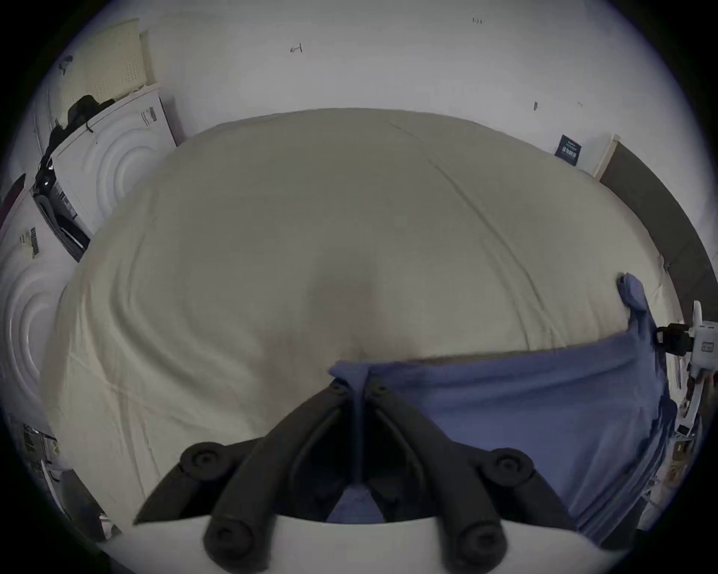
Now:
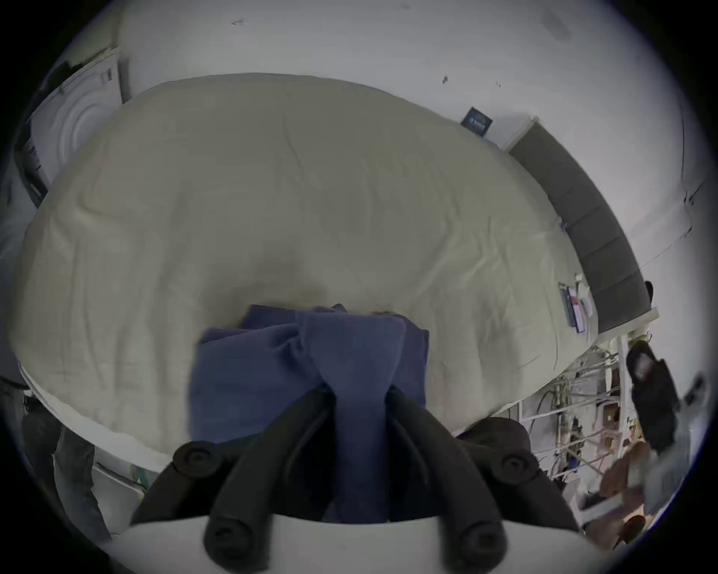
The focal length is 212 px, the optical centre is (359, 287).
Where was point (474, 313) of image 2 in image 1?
out of view
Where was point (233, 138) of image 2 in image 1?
[388, 216]
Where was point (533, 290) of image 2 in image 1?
out of view
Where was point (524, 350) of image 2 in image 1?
out of view
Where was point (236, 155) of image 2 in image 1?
[418, 263]
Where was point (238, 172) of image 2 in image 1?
[446, 311]
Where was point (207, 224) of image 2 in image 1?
hidden
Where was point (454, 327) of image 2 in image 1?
out of view
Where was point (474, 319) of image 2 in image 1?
out of view
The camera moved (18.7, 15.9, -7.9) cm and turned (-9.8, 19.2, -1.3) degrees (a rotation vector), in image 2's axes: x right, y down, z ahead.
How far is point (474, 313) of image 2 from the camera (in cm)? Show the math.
Same point in image 1: out of view, so can't triangulate
Depth: about 28.9 cm
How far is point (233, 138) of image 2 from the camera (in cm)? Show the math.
Same point in image 1: (388, 216)
Lens distortion: too large to triangulate
Depth: about 27.2 cm
